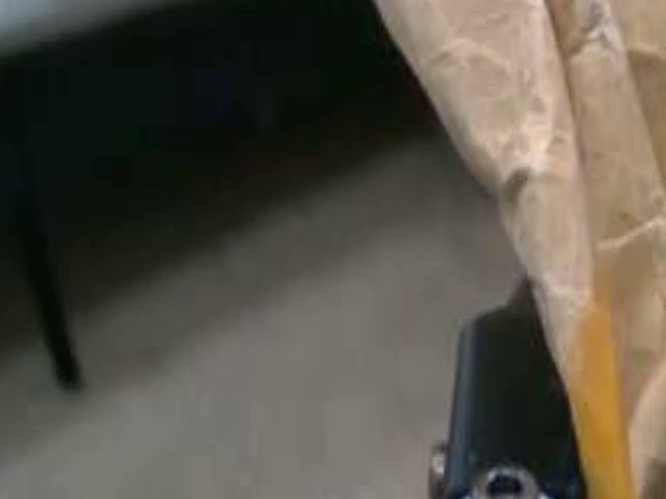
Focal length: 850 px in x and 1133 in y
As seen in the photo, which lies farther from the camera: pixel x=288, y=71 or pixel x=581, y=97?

The more distant is pixel x=288, y=71.

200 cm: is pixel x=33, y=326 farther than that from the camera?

No.

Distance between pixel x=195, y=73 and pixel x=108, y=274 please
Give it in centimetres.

Best guess: 32.8 cm.

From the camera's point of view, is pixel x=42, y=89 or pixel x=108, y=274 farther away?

Pixel x=108, y=274 is the more distant one.

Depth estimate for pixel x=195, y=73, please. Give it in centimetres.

105.8 cm.

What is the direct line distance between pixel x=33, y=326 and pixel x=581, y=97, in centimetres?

117.1 cm

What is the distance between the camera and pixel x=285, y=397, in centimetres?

About 101.6 cm.

